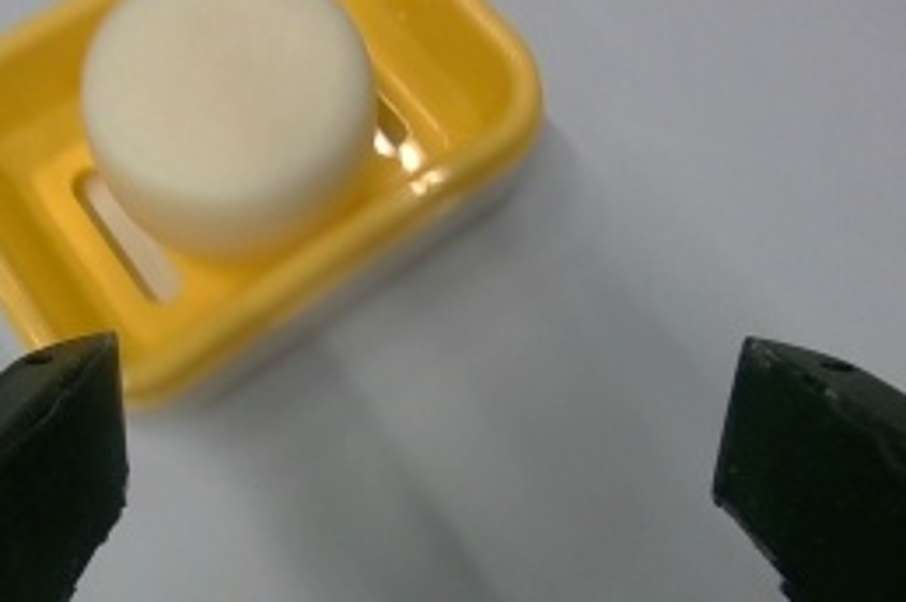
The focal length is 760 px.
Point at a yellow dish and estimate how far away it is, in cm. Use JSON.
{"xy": [5, 159], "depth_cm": 18.8}
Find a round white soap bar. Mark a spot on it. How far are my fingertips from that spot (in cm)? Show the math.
Where the fingertips would meet: pixel (405, 386), depth ≈ 11.2 cm
Round white soap bar: pixel (229, 96), depth ≈ 15.7 cm
Forward = object depth - fingertip depth = 15.7 - 11.2 = 4.5 cm
Right of the fingertips ≈ -3.3 cm
Down from the fingertips ≈ -5.7 cm
Straight-line distance = √(forward² + right² + down²) = √(4.5² + (-3.3)² + (-5.7)²) = 8.0 cm
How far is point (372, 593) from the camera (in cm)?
17.6
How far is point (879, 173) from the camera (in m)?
0.21
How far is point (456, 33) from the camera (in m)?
0.18
